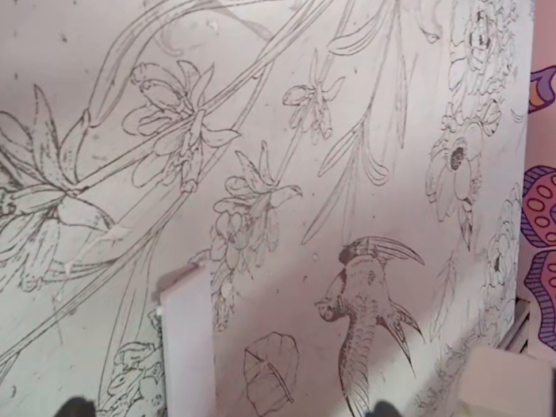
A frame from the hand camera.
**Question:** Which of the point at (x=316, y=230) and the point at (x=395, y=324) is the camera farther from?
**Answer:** Probably the point at (x=395, y=324).

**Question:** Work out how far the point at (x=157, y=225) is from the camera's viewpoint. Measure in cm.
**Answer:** About 17.6 centimeters from the camera.

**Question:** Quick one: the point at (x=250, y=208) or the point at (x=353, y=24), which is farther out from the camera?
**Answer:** The point at (x=353, y=24), I'd say.

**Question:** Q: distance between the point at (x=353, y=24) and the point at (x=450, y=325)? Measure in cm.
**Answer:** approx 25.3 centimeters

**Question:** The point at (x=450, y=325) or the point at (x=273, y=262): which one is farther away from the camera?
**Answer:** The point at (x=450, y=325) is farther.

